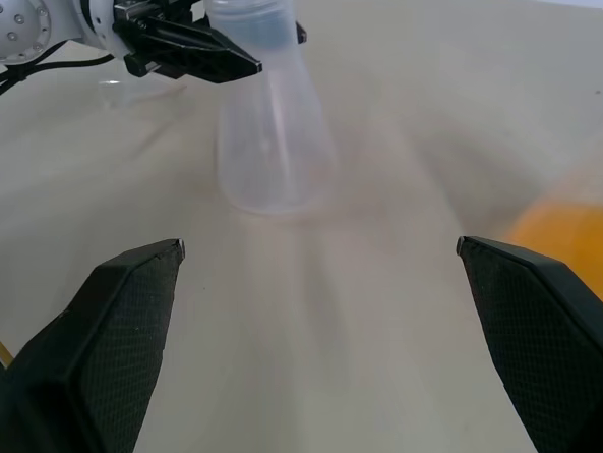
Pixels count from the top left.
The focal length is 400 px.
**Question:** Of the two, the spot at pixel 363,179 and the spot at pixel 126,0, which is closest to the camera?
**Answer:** the spot at pixel 126,0

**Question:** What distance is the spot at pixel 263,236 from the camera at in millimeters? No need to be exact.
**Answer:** 263 millimeters

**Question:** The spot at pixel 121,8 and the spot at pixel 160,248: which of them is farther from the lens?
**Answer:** the spot at pixel 121,8

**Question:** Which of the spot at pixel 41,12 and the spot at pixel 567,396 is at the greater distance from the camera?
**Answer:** the spot at pixel 41,12

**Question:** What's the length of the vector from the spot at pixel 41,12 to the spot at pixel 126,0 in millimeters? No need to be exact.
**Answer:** 58 millimeters

